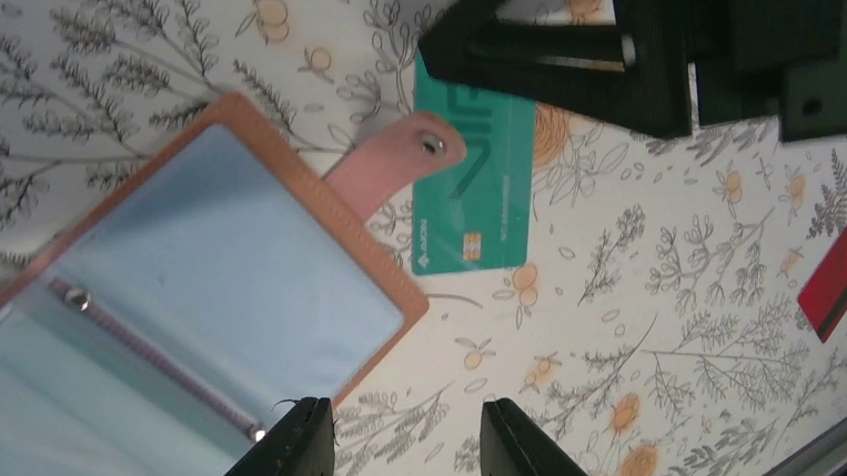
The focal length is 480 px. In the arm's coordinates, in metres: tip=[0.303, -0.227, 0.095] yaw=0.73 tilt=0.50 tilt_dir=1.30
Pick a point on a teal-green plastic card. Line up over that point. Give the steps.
Teal-green plastic card: pixel (472, 199)
Going straight down, the gripper lands at: (310, 309)
Gap right in the picture ≈ 0.066 m
Gap up in the picture ≈ 0.036 m
Picture right, in the arm's axes = (cos(yaw), sin(yaw)) = (cos(0.73), sin(0.73)) = (0.745, 0.667)
Picture up, in the arm's axes = (-sin(yaw), cos(yaw)) = (-0.667, 0.745)
Move = gap right × picture right + gap up × picture up = 0.066 × (0.745, 0.667) + 0.036 × (-0.667, 0.745) = (0.025, 0.071) m
Target = tip + move = (0.303, -0.227) + (0.025, 0.071) = (0.328, -0.156) m
Distance to move = √(0.025² + 0.071²) = 0.075 m
Lined up to begin with (within 0.02 m)? 0.075 ≥ 0.02, so no
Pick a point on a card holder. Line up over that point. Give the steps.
Card holder: pixel (217, 302)
Going straight down, the gripper lands at: (310, 309)
Gap right in the picture ≈ -0.031 m
Gap up in the picture ≈ 0.006 m
Picture right, in the arm's axes = (cos(yaw), sin(yaw)) = (cos(0.73), sin(0.73)) = (0.745, 0.667)
Picture up, in the arm's axes = (-sin(yaw), cos(yaw)) = (-0.667, 0.745)
Move = gap right × picture right + gap up × picture up = -0.031 × (0.745, 0.667) + 0.006 × (-0.667, 0.745) = (-0.027, -0.016) m
Target = tip + move = (0.303, -0.227) + (-0.027, -0.016) = (0.276, -0.243) m
Distance to move = √((-0.027)² + (-0.016)²) = 0.031 m
Lined up to begin with (within 0.02 m)? 0.031 ≥ 0.02, so no
